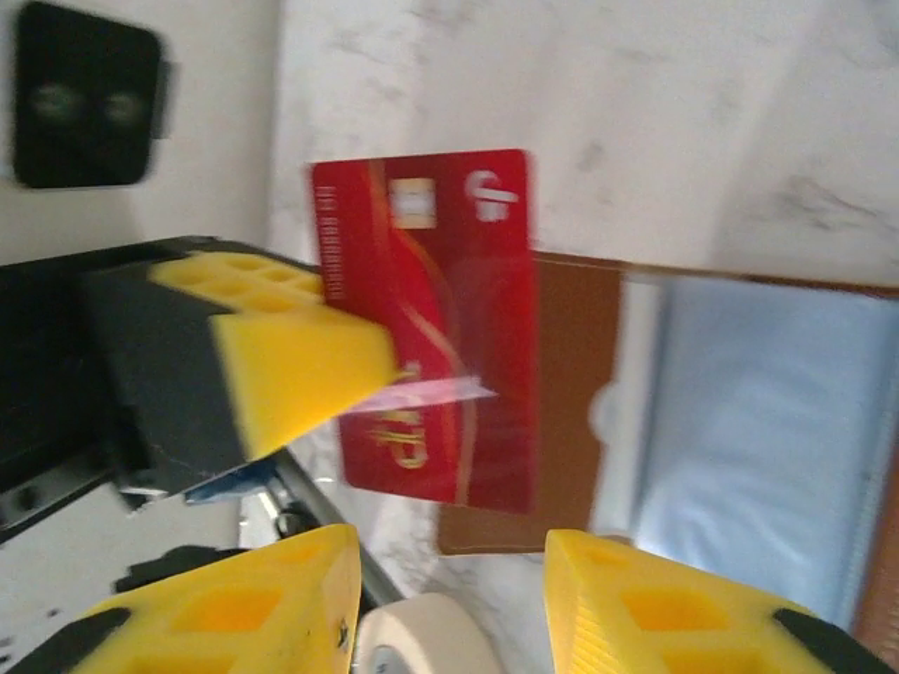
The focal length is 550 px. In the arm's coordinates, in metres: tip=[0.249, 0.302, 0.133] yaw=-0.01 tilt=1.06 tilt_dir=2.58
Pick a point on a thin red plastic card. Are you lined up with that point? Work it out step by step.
Thin red plastic card: at (429, 323)
Where the gripper would land if lowered vertically: (784, 480)
Gap right in the picture ≈ -0.032 m
Gap up in the picture ≈ 0.042 m
Picture right, in the arm's axes = (cos(yaw), sin(yaw)) = (cos(-0.01), sin(-0.01)) = (1.000, -0.010)
Picture up, in the arm's axes = (-sin(yaw), cos(yaw)) = (0.010, 1.000)
Move = gap right × picture right + gap up × picture up = -0.032 × (1.000, -0.010) + 0.042 × (0.010, 1.000) = (-0.032, 0.042) m
New position = tip + move = (0.249, 0.302) + (-0.032, 0.042) = (0.217, 0.344) m
Length of the move = √((-0.032)² + 0.042²) = 0.053 m
Lined up (within 0.02 m)? 0.053 ≥ 0.02, so no
